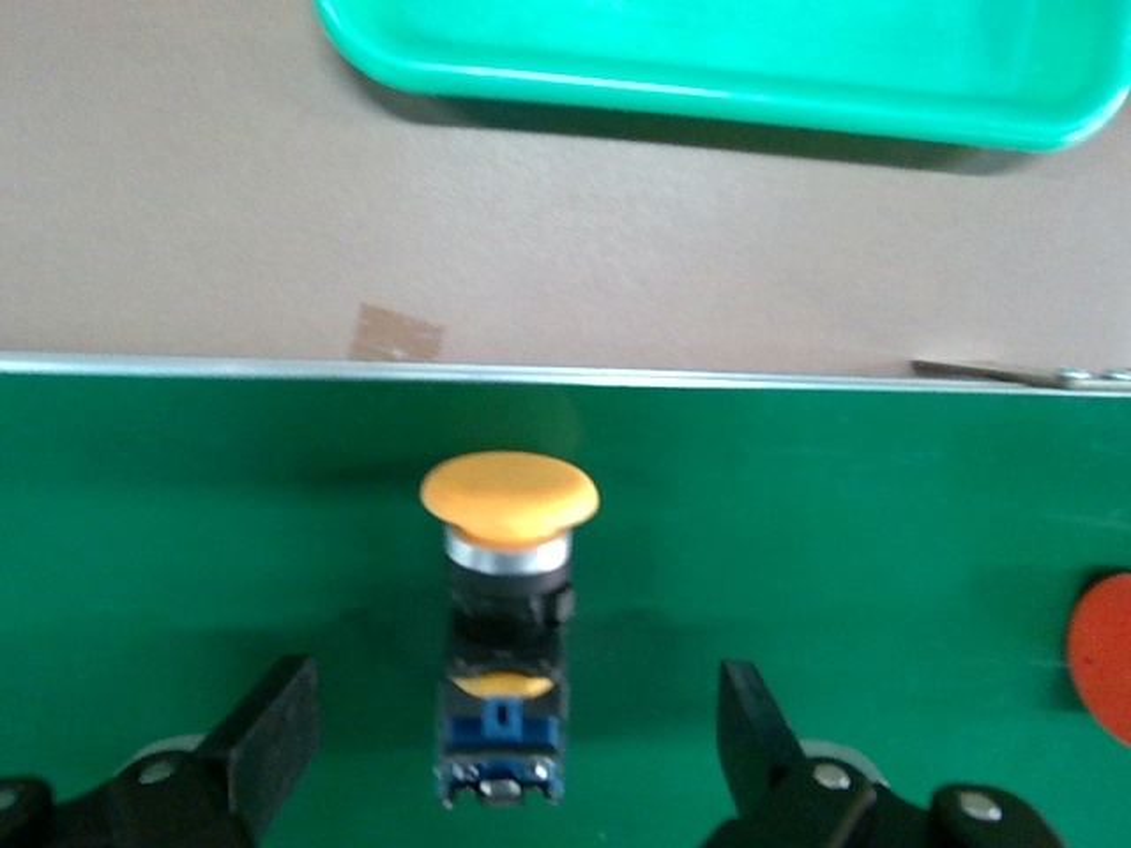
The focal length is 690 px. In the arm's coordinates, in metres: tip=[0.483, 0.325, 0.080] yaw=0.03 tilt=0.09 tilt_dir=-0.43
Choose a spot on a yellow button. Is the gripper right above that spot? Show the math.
Yellow button: at (504, 499)
Going straight down, the gripper lands at: (525, 676)
Offset right in the image ≈ -0.004 m
Offset up in the image ≈ 0.046 m
Image right, in the arm's axes = (cos(yaw), sin(yaw)) = (cos(0.03), sin(0.03)) = (1.000, 0.030)
Image up, in the arm's axes = (-sin(yaw), cos(yaw)) = (-0.030, 1.000)
Move = offset right · image right + offset up · image up = -0.004 · (1.000, 0.030) + 0.046 · (-0.030, 1.000) = (-0.005, 0.046) m
Goal = tip + move = (0.483, 0.325) + (-0.005, 0.046) = (0.478, 0.371) m
Length of the move = √((-0.005)² + 0.046²) = 0.046 m
Lined up (within 0.02 m)? 0.046 ≥ 0.02, so no
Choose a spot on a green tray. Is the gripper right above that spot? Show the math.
Green tray: at (1027, 75)
Going straight down, the gripper lands at: (525, 676)
Offset right in the image ≈ 0.177 m
Offset up in the image ≈ 0.166 m
Image right, in the arm's axes = (cos(yaw), sin(yaw)) = (cos(0.03), sin(0.03)) = (1.000, 0.030)
Image up, in the arm's axes = (-sin(yaw), cos(yaw)) = (-0.030, 1.000)
Move = offset right · image right + offset up · image up = 0.177 · (1.000, 0.030) + 0.166 · (-0.030, 1.000) = (0.172, 0.171) m
Goal = tip + move = (0.483, 0.325) + (0.172, 0.171) = (0.655, 0.496) m
Length of the move = √(0.172² + 0.171²) = 0.243 m
Lined up (within 0.02 m)? 0.243 ≥ 0.02, so no
